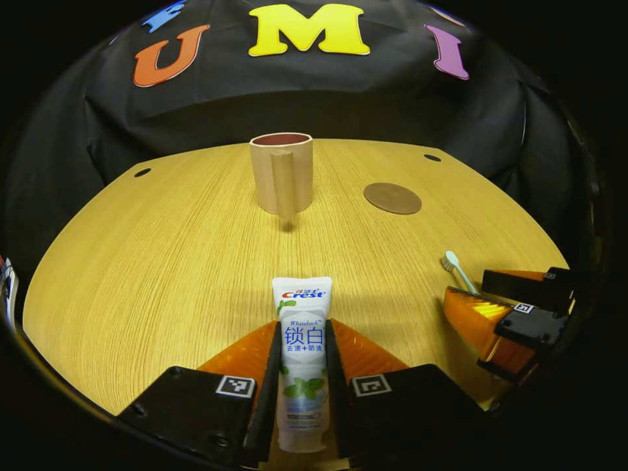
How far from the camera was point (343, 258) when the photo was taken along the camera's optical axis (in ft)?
0.729

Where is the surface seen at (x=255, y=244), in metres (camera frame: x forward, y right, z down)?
(0.237, -0.068, 0.012)

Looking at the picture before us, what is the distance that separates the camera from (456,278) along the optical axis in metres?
0.198

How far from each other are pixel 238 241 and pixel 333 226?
0.120m

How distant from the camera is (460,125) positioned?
517 mm

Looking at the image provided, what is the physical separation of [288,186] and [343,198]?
0.397 feet

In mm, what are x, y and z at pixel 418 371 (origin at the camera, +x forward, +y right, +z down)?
(64, 46, 66)

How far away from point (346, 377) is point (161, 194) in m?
0.457

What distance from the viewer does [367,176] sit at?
0.382 metres

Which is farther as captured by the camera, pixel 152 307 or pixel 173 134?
pixel 173 134

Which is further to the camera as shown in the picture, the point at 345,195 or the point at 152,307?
the point at 345,195

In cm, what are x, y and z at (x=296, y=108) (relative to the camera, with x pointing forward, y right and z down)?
(52.3, -4.9, -43.8)

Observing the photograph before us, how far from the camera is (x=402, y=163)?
0.460 meters

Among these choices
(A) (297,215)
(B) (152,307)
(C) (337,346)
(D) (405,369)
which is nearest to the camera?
(D) (405,369)

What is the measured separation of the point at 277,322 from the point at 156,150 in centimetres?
80.7

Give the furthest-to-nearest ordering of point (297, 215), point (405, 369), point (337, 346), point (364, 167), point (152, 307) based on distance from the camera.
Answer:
point (364, 167) > point (297, 215) > point (152, 307) > point (337, 346) > point (405, 369)

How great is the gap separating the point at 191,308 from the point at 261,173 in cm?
19.1

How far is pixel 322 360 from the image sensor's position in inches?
4.34

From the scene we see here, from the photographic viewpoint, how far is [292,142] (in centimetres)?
25.8

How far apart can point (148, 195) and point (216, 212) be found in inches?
8.78

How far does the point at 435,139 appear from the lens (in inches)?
23.39

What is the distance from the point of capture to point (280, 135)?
0.835 ft

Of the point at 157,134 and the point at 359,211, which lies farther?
the point at 157,134
